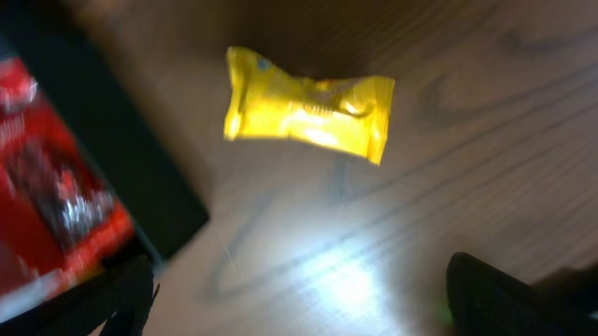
the surface at x=116, y=261 depth estimate (cm):
24.4
the surface at x=306, y=81 z distance from camera (cm):
21.7
the surface at x=432, y=217 camera depth (cm):
24.4
the surface at x=352, y=277 distance to camera (cm):
25.4
sensor-to-surface at x=577, y=209 distance (cm):
23.7
line length the surface at x=432, y=217 to the surface at x=577, y=209 (cm):
11.3
the surface at x=495, y=288 z distance from camera (cm):
7.0
